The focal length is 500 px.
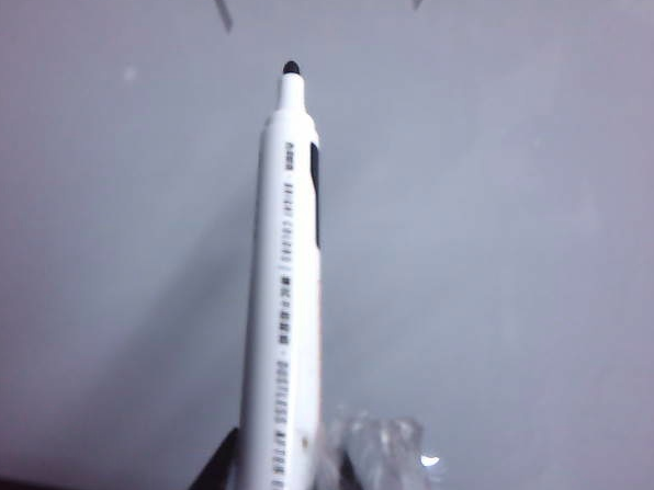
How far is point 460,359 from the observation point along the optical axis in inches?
13.01

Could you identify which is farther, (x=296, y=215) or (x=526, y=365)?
(x=526, y=365)

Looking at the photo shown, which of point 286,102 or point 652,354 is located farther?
point 652,354

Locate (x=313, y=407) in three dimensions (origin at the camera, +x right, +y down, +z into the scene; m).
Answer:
(-0.003, 0.030, 0.094)

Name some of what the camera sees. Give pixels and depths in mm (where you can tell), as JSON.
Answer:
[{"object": "white marker pen", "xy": [284, 302], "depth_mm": 98}, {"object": "whiteboard", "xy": [502, 226]}]

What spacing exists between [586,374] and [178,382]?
30.8 centimetres

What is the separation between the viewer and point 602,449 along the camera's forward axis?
1.112 ft

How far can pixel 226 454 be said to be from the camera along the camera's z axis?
0.087 metres

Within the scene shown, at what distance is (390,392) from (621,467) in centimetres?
16.5

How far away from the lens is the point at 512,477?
14.89 inches

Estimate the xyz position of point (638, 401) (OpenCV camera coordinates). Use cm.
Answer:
(19.4, 9.8, 31.0)

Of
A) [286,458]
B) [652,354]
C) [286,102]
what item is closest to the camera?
[286,458]

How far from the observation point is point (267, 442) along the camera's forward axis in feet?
0.282

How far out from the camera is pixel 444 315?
31.4 centimetres

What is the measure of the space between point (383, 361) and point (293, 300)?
0.871ft

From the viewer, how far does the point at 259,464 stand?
0.277 feet

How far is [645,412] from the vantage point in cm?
31.3

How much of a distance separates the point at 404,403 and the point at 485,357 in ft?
0.253
